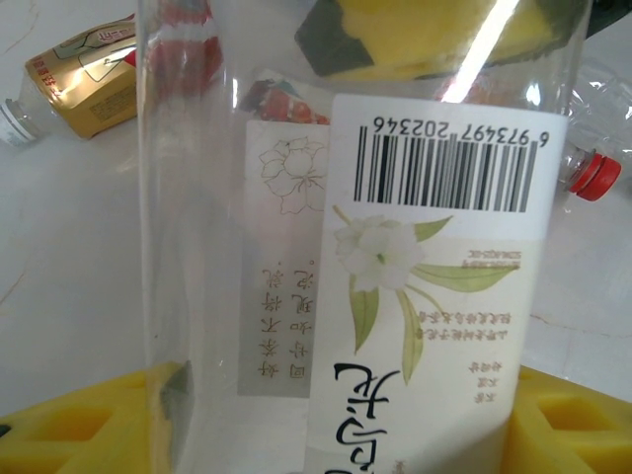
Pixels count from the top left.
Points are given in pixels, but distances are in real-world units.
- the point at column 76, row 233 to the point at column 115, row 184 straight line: 5 cm
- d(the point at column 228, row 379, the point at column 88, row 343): 25 cm
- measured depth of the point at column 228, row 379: 7 cm
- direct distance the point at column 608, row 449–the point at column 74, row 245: 33 cm
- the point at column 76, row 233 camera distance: 30 cm
